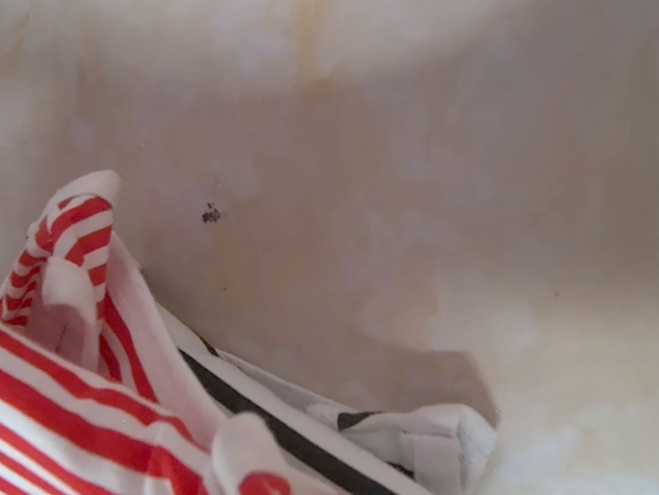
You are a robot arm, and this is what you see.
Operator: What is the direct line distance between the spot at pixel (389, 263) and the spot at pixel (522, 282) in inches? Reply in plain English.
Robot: About 1.4 inches apart.
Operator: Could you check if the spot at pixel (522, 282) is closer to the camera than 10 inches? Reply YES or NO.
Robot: YES
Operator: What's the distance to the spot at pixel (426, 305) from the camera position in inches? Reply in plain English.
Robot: That's 6.1 inches.
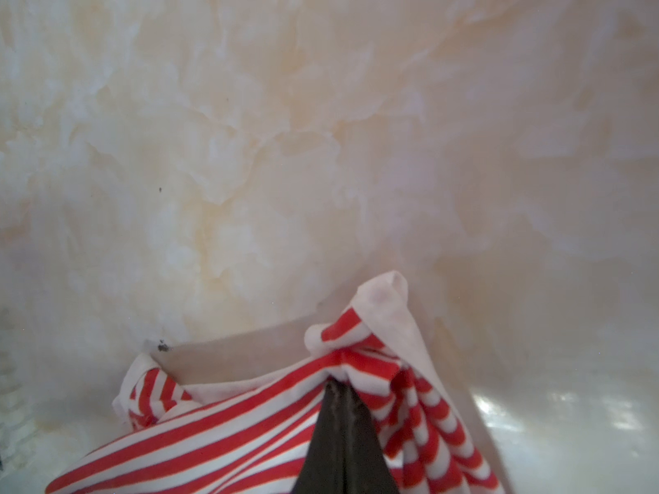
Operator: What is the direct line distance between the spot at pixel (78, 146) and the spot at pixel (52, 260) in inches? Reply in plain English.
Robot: About 3.1 inches apart.
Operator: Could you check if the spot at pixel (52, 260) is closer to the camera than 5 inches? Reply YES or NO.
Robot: NO
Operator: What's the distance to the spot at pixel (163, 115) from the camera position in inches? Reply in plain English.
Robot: That's 4.8 inches.
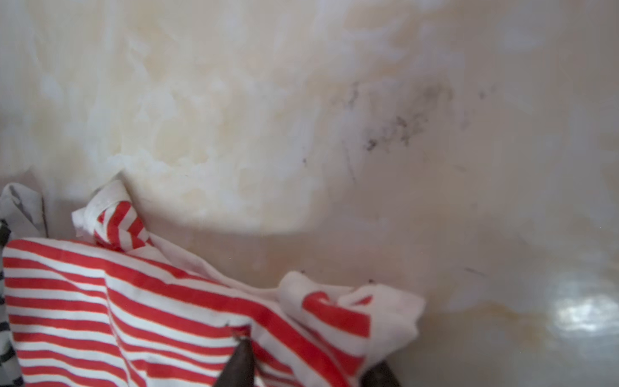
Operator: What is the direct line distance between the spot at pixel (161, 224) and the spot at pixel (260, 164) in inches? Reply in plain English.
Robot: About 2.5 inches apart.
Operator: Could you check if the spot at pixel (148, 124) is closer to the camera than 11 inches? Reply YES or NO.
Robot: YES
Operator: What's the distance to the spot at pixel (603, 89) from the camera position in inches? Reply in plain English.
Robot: That's 2.5 inches.
